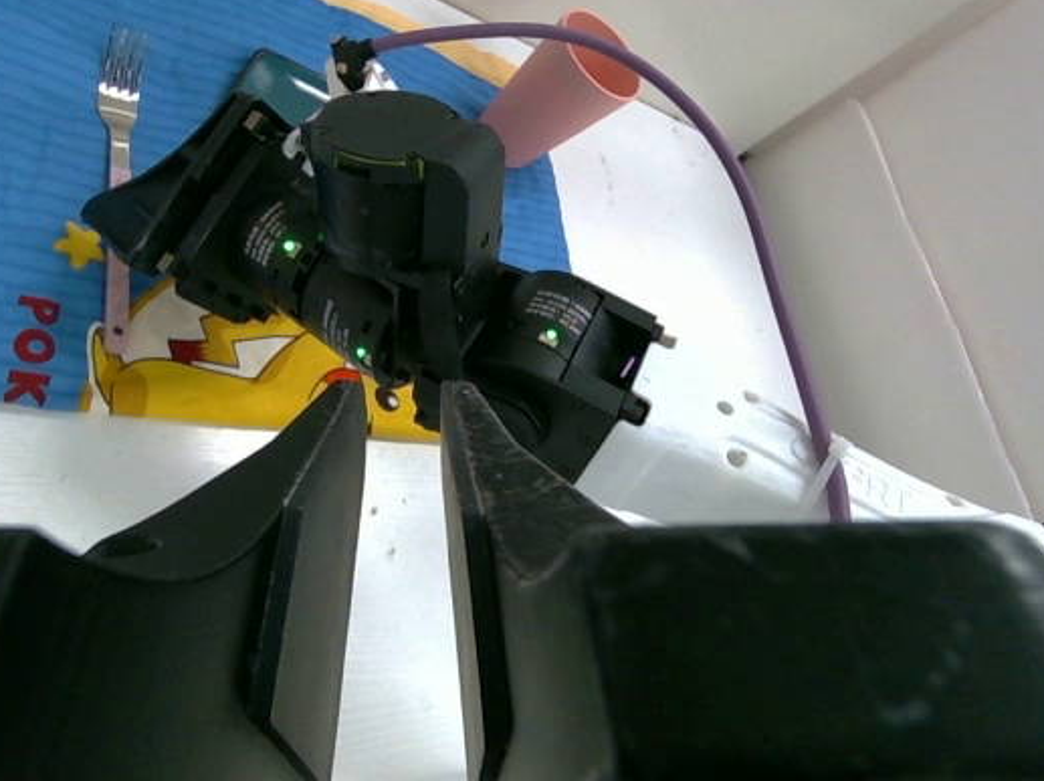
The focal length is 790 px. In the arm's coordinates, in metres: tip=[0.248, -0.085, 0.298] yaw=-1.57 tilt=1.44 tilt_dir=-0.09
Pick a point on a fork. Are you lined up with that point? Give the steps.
Fork: at (126, 53)
Going straight down, the gripper lands at: (49, 611)
Gap right in the picture ≈ -0.030 m (as if seen from straight overhead; perspective puts the point's pixel right of the landing spot)
Gap up in the picture ≈ 0.333 m
Picture right, in the arm's axes = (cos(yaw), sin(yaw)) = (cos(-1.57), sin(-1.57)) = (0.001, -1.000)
Picture up, in the arm's axes = (-sin(yaw), cos(yaw)) = (1.000, 0.001)
Move = gap right * picture right + gap up * picture up = -0.030 * (0.001, -1.000) + 0.333 * (1.000, 0.001) = (0.333, 0.030) m
Goal = tip + move = (0.248, -0.085) + (0.333, 0.030) = (0.581, -0.055) m
Distance to move = sqrt(0.333^2 + 0.030^2) = 0.334 m
Lined up (within 0.02 m)? 0.334 >= 0.02, so no
